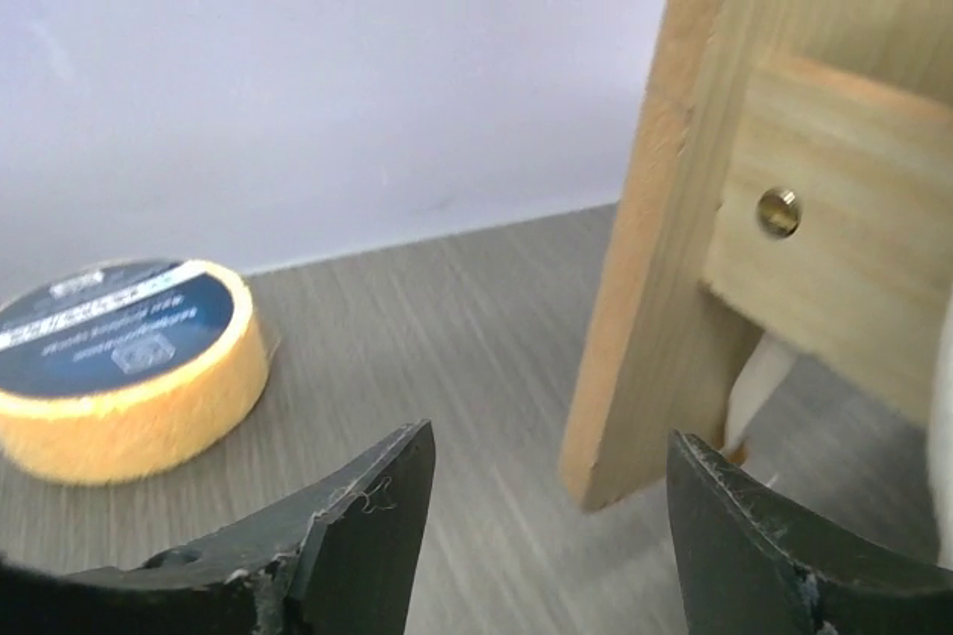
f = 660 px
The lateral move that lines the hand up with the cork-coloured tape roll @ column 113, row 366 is 0.17 meters left.
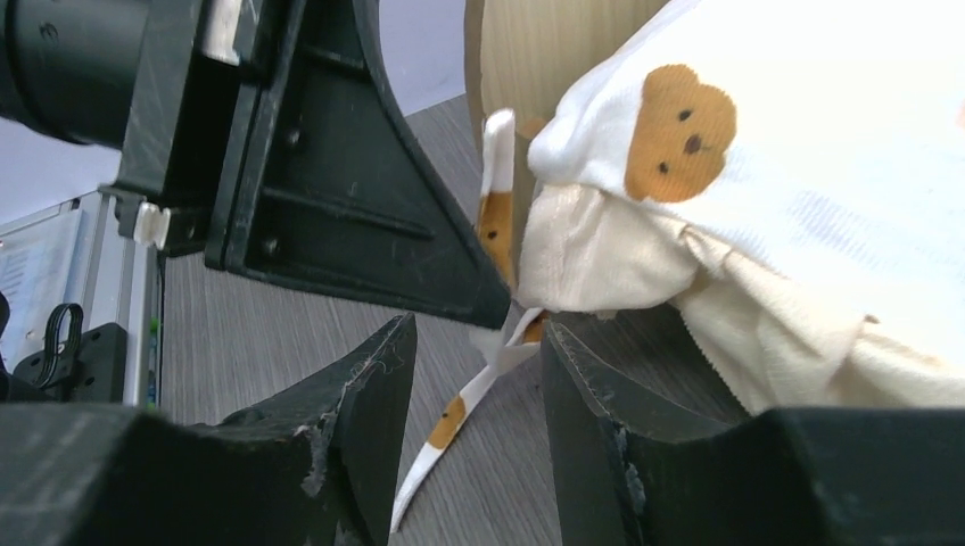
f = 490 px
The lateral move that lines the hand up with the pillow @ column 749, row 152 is 0.07 meters right.
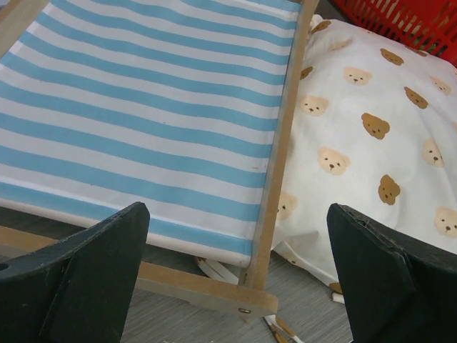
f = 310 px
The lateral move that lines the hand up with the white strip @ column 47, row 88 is 0.23 meters left.
